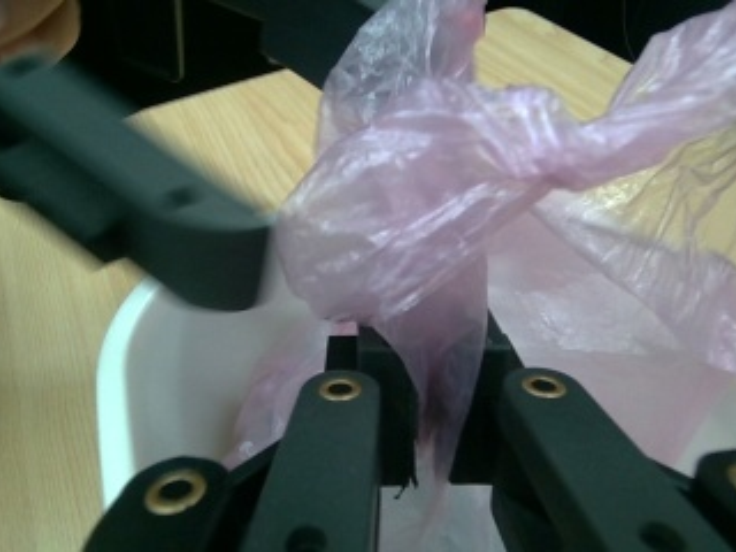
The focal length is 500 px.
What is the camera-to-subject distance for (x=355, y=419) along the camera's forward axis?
6.4cm

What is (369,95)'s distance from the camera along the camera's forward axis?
85mm

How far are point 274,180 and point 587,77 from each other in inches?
12.77

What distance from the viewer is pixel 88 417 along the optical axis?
0.266 meters

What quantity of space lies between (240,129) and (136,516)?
16.53 inches

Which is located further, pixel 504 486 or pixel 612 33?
pixel 612 33

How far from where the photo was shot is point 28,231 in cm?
35.9

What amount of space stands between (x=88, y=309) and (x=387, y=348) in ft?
0.958

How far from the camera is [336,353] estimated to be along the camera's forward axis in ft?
0.292

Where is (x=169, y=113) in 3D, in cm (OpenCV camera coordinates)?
(-18.0, -14.7, 45.1)

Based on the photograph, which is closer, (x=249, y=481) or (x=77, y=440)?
(x=249, y=481)

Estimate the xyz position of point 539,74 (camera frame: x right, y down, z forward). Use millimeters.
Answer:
(168, -197, 487)

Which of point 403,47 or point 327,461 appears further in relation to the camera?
point 403,47

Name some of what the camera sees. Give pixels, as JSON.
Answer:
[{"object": "bag", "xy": [481, 196]}, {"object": "white bin", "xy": [129, 346]}]

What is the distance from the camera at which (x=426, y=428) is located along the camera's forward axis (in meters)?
0.086

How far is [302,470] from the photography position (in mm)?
55

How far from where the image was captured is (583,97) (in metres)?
0.459

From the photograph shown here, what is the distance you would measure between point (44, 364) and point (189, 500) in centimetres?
28.8
